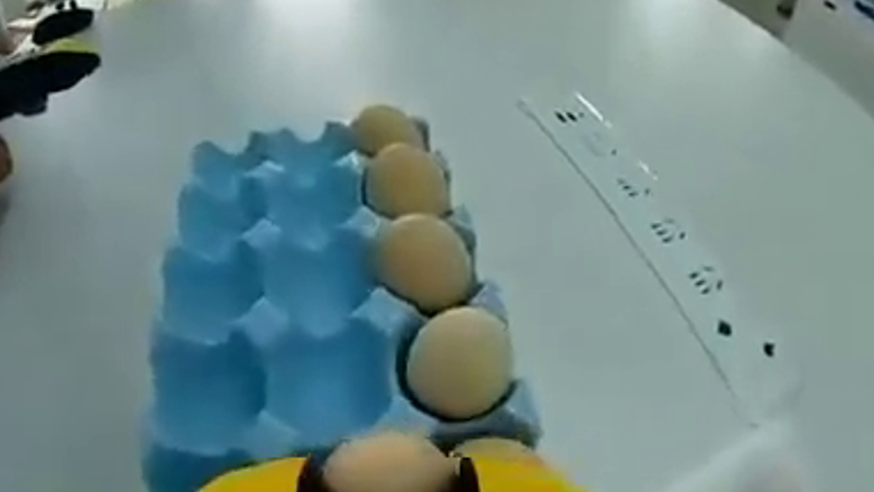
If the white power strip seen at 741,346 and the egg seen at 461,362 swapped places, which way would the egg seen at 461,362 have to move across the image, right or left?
Right.
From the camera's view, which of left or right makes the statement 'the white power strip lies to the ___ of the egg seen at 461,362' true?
Right.
